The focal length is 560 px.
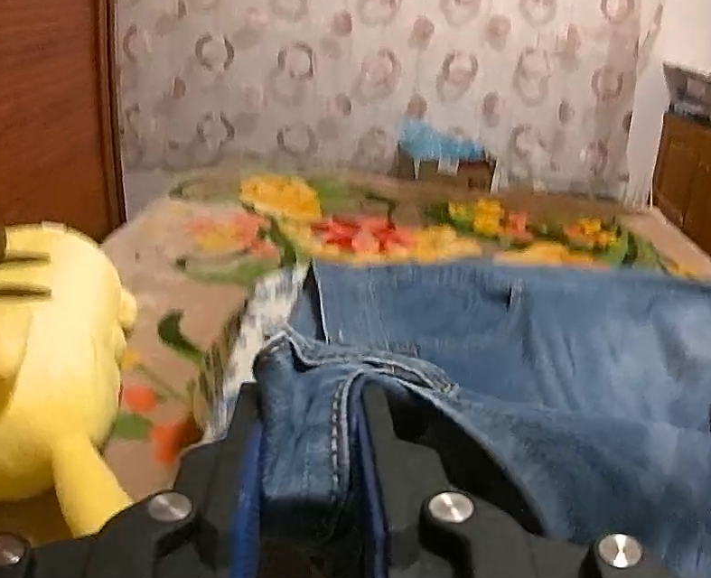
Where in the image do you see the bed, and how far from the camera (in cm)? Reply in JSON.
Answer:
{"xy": [175, 308], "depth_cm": 81.1}

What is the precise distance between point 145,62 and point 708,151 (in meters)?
2.280

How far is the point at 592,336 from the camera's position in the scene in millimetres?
390

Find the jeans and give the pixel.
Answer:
(610, 378)

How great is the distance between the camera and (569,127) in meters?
2.113

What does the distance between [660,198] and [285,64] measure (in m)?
1.740

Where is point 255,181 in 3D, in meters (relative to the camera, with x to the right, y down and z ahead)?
(-0.261, -0.279, 1.419)

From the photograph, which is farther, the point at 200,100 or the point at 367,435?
the point at 200,100

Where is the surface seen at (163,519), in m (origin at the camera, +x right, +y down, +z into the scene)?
(-0.027, 0.034, 0.073)

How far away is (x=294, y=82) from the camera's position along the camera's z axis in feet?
6.661

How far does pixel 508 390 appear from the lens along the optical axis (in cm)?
34.8

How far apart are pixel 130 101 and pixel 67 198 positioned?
122.8cm

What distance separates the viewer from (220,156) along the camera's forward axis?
2161 mm

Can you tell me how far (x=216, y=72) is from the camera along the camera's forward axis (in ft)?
6.555

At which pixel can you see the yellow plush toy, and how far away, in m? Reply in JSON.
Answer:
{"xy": [14, 370], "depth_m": 0.406}

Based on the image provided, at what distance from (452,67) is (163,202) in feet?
4.283

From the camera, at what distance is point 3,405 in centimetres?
41.2

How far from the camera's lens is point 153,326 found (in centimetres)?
75.6

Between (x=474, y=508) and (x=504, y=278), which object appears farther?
(x=504, y=278)

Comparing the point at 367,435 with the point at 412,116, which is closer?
the point at 367,435
